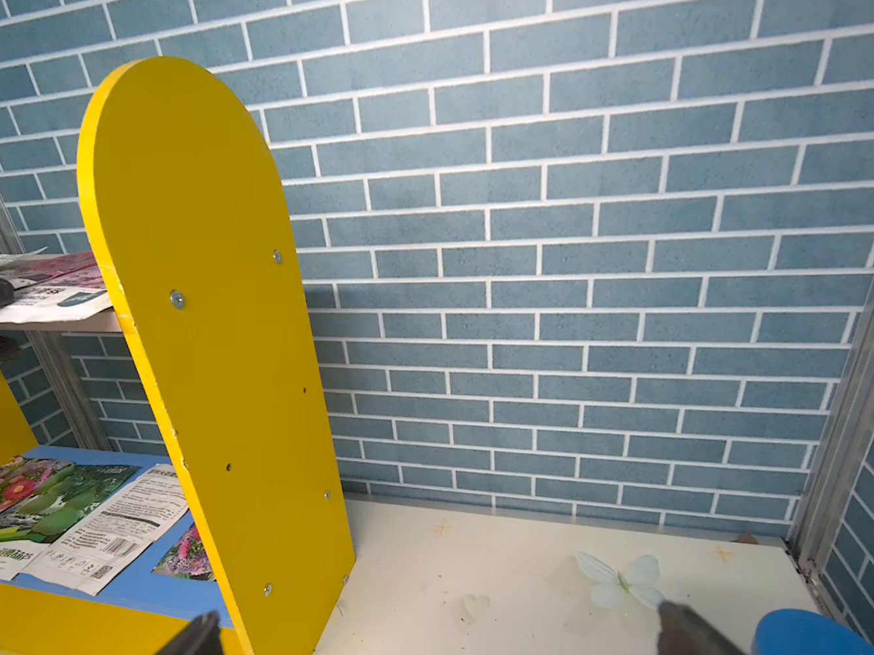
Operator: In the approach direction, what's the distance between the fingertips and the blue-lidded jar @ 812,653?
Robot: Approx. 11.4 cm
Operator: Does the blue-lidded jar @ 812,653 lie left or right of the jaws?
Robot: Right
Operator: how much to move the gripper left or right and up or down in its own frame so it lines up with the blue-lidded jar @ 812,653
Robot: 23.9 cm right, 18.0 cm down
